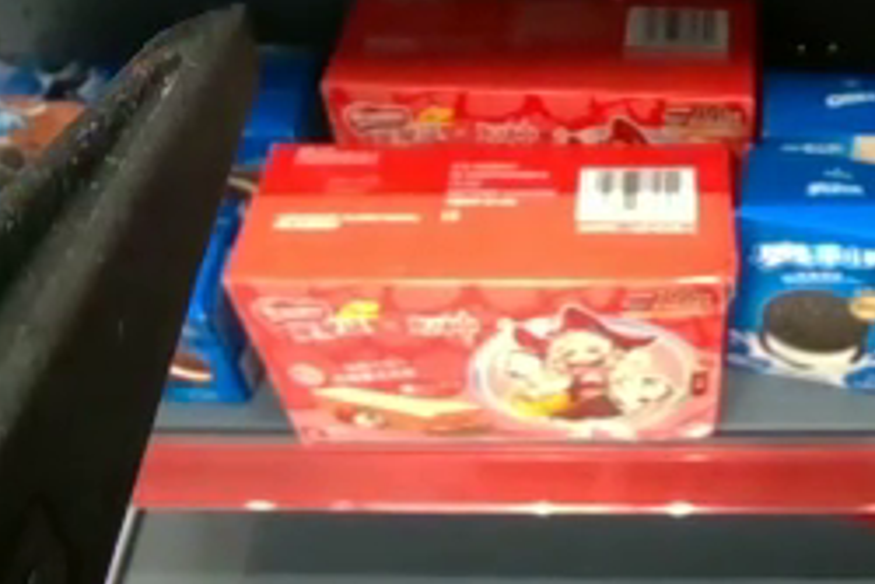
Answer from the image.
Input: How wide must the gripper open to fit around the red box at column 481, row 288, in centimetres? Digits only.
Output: 15.9
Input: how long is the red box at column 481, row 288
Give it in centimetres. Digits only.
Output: 23.8
